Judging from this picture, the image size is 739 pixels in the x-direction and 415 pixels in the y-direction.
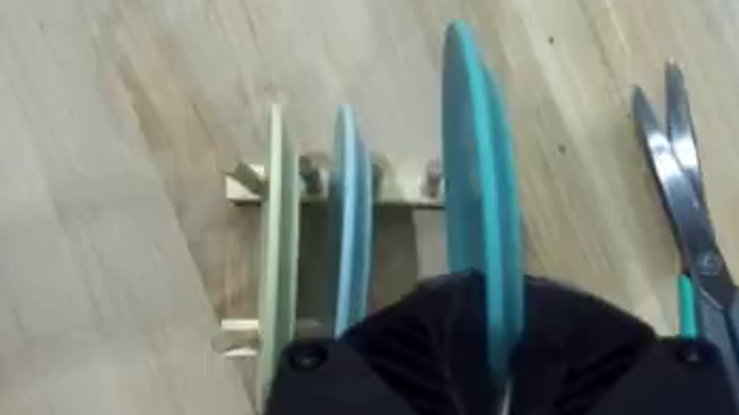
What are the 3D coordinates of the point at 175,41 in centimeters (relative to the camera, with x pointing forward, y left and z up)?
(37.6, 8.6, 7.5)

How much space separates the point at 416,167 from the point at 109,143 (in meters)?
0.137

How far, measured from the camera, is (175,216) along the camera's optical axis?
368mm

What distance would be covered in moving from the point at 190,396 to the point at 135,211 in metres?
0.086

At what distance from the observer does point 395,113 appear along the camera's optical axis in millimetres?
371

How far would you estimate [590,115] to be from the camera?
1.211 feet

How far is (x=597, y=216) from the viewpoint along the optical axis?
0.364 m

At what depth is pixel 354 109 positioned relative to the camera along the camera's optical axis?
0.372m

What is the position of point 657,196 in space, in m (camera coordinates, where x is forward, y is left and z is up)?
(0.365, -0.140, 0.006)

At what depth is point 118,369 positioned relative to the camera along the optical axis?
1.190 feet

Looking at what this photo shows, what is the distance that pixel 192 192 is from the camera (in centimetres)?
36.9

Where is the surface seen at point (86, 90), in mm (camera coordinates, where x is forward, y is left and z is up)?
(375, 124, 52)

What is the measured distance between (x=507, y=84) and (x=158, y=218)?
0.564ft

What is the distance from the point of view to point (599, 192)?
0.365 metres

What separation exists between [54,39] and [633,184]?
0.898ft

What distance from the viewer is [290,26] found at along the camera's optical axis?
37.6 cm

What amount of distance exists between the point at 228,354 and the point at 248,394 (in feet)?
0.081
